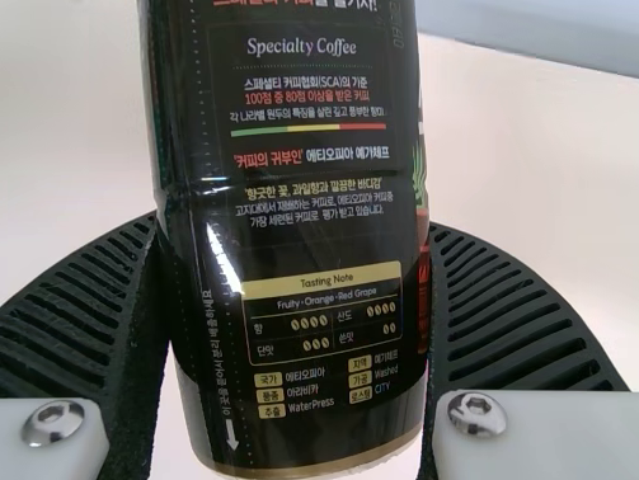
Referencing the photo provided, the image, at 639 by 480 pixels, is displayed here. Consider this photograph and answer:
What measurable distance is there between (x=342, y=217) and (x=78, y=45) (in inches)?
13.10

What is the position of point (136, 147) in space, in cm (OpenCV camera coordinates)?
(-11.4, -5.8, 31.5)

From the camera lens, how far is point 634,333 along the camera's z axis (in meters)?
0.248

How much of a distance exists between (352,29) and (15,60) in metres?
0.346

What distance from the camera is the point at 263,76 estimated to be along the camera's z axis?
0.088 m

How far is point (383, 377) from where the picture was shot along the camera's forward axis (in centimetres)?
9.8

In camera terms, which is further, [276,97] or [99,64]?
[99,64]

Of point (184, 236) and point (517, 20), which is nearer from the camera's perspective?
point (184, 236)

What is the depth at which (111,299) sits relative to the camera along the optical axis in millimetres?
91

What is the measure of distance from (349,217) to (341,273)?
1.1 centimetres

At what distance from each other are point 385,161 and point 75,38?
1.103 ft

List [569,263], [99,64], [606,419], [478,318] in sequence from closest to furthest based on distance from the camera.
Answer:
[606,419] → [478,318] → [569,263] → [99,64]

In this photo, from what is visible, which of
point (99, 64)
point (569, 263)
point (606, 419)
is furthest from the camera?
point (99, 64)

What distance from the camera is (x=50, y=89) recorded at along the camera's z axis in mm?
337

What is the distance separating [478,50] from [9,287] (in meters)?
0.319

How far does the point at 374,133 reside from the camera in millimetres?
94

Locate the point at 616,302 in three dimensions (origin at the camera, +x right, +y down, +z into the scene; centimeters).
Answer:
(15.5, 3.3, 25.4)

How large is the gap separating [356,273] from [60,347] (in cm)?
5.2

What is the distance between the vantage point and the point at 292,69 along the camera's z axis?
8.9 cm

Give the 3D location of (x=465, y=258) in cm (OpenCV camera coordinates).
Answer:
(3.1, 0.4, 10.4)

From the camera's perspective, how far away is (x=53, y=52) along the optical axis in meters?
0.346

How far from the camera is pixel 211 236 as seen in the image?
91 mm

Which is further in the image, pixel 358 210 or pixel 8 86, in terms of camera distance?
pixel 8 86
